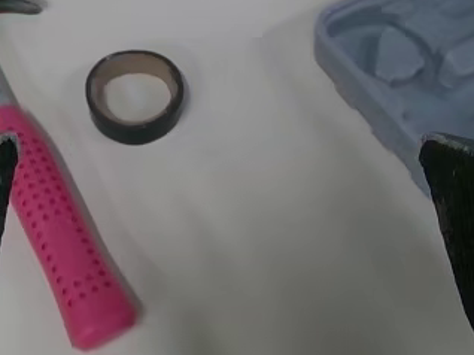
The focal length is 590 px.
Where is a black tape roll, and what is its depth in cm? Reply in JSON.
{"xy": [115, 64], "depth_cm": 26.1}
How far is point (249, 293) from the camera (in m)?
0.211
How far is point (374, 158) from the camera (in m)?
0.239
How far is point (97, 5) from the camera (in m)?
0.286
